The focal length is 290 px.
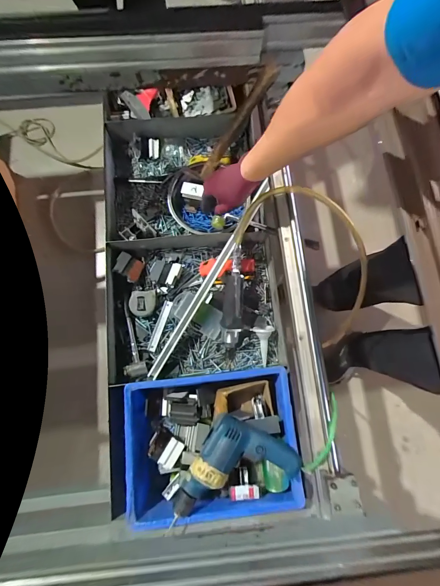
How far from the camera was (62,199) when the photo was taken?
1.362 metres

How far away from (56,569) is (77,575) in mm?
38

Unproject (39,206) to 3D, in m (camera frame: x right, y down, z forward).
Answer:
(-0.834, -0.400, 1.341)

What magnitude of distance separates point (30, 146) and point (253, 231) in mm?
1294

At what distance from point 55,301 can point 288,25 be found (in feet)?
4.388

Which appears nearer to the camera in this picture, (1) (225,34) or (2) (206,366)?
(1) (225,34)

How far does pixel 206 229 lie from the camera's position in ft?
2.483

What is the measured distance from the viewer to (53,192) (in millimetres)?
1361

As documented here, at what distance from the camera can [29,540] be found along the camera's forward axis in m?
0.590

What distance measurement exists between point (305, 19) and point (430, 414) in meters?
1.355

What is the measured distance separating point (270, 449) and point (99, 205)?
129.2cm

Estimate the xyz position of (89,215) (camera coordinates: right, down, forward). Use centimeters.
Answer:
(-62.8, -37.0, 139.6)

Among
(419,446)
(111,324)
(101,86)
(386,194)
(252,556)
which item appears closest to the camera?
(252,556)

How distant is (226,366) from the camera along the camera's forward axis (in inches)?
28.59

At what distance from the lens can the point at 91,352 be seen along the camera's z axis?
1205 mm

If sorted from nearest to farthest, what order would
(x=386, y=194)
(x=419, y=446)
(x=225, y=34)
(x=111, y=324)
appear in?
(x=225, y=34) < (x=111, y=324) < (x=419, y=446) < (x=386, y=194)

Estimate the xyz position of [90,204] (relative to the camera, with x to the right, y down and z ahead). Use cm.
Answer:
(-62.2, -42.7, 139.4)

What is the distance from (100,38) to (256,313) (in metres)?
0.622

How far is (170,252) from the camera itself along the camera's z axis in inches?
30.31

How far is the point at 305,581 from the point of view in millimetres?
345

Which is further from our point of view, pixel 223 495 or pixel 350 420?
pixel 350 420

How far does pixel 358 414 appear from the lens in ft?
3.841
